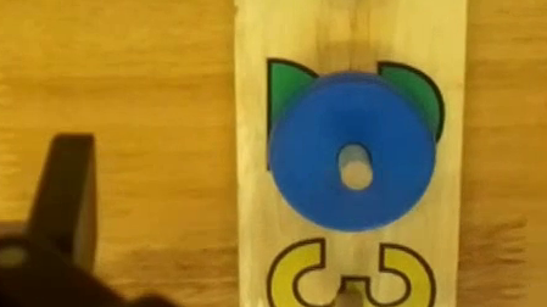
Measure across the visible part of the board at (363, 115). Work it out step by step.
True size ≈ 5.5 cm
Opposite edges: (236, 115), (463, 115)
Size in the image = 463 - 236 = 227 px
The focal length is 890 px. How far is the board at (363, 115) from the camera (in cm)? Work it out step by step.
Distance = focal length · true size / size in the image = 890 · 5.5 / 227 = 21.6 cm
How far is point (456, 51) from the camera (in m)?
0.212
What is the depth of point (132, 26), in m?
0.227
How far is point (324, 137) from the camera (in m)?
0.209
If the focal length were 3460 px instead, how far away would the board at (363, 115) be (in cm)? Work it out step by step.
Distance = focal length · true size / size in the image = 3460 · 5.5 / 227 = 83.8 cm
